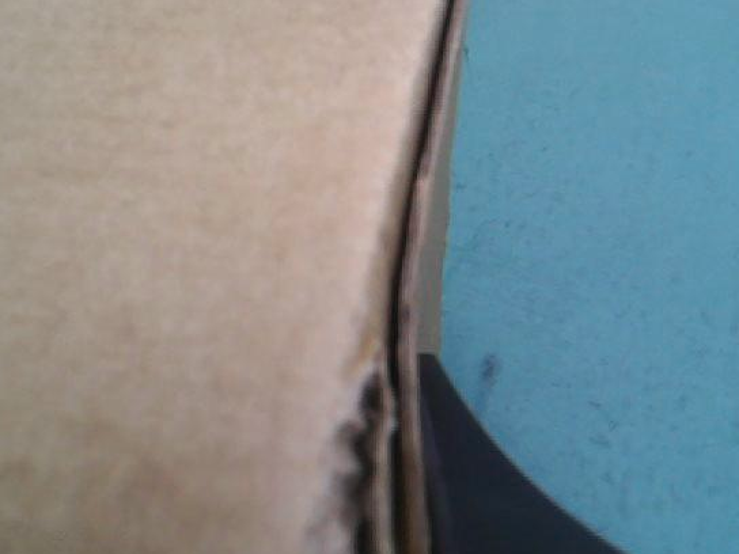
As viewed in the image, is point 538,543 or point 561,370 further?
point 561,370

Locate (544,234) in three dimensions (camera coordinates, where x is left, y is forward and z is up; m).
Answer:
(-0.069, 0.263, 0.017)

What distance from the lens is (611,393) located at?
0.795 ft

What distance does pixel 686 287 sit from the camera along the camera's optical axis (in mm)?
251

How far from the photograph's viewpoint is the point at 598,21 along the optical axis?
291 mm

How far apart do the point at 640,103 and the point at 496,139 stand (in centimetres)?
6.2

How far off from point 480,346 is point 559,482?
52 mm

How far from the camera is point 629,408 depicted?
24.0 centimetres

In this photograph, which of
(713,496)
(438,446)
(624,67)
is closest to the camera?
(438,446)

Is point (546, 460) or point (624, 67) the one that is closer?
point (546, 460)

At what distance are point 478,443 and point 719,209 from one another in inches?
8.43

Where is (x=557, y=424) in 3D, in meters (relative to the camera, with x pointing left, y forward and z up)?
(-0.066, 0.240, -0.051)

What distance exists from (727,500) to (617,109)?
0.152m

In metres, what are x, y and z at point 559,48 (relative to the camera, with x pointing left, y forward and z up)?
(-0.083, 0.289, 0.101)

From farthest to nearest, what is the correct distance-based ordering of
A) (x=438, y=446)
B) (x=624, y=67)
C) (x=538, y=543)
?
(x=624, y=67) → (x=438, y=446) → (x=538, y=543)

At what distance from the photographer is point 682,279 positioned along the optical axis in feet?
0.828

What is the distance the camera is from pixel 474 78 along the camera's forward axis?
0.948 feet

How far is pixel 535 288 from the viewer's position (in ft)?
0.842

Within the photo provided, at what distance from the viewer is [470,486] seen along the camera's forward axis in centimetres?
8.0

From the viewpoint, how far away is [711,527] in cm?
22.7

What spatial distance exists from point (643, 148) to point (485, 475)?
0.225 metres

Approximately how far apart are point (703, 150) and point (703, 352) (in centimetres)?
8.3
